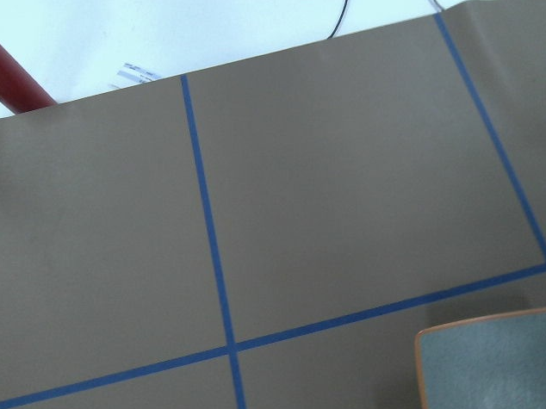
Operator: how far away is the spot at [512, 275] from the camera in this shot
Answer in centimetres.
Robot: 48.8 cm.
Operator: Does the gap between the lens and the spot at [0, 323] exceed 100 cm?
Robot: No.
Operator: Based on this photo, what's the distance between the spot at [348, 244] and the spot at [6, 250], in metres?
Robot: 0.453 m.
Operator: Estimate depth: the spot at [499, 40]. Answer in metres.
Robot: 0.601 m.
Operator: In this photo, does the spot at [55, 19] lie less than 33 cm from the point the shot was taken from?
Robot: No.
